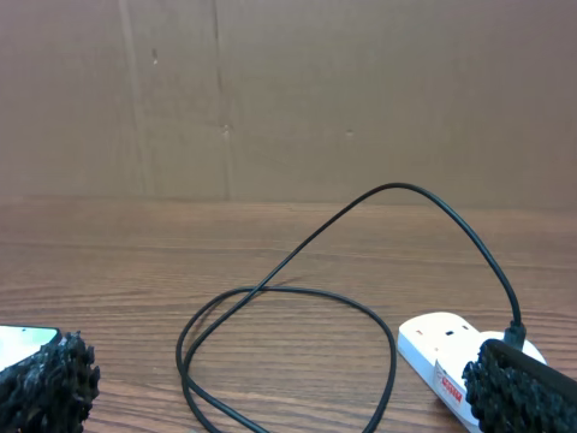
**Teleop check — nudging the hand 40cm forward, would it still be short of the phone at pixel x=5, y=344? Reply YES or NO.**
NO

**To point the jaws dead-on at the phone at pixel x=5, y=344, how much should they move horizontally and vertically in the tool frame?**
left 25.6cm, then down 17.9cm

